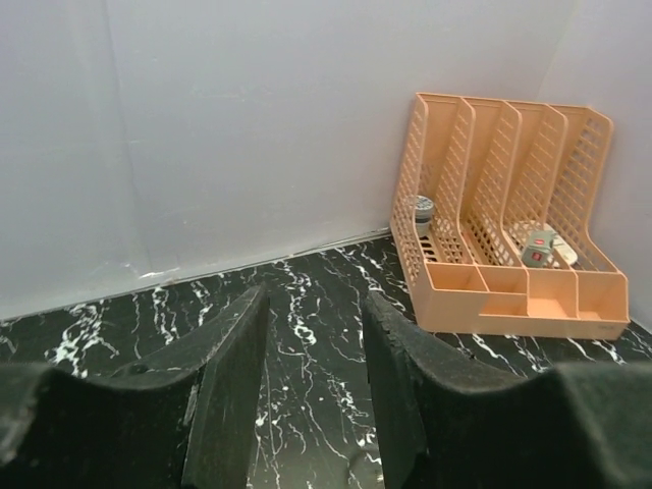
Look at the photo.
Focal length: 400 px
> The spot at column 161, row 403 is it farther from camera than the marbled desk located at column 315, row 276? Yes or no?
No
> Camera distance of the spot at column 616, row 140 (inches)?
27.1
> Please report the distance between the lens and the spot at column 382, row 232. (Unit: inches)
32.9
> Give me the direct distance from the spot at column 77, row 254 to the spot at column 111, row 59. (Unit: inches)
11.3
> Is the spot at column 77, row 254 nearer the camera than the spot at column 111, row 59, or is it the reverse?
spot at column 111, row 59
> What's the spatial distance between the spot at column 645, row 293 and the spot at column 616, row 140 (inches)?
10.7
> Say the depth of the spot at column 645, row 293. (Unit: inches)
26.9
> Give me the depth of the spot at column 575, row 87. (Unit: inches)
29.2
